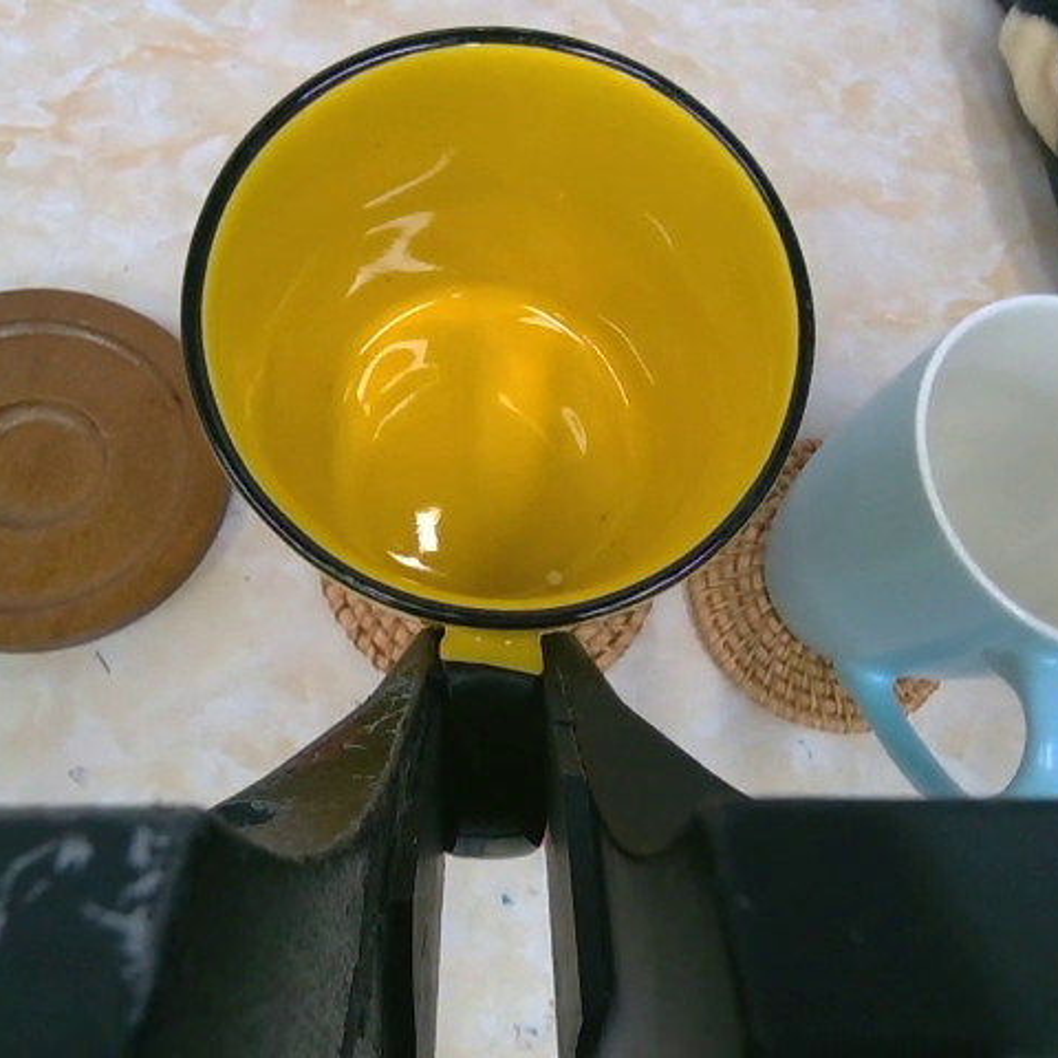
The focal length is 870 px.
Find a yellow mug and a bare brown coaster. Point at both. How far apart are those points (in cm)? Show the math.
Yellow mug: at (497, 314), depth: about 17.8 cm
Bare brown coaster: at (23, 486), depth: about 24.5 cm
Difference across the image: about 14.1 cm
Depth difference = 24.5 - 17.8 = 6.7 cm
Distance = sqrt(difference across the image^2 + depth difference^2) = sqrt(14.1^2 + 6.7^2) = 15.6 cm
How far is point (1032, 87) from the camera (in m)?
0.335
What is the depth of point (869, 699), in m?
0.238
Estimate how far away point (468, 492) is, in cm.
17.2
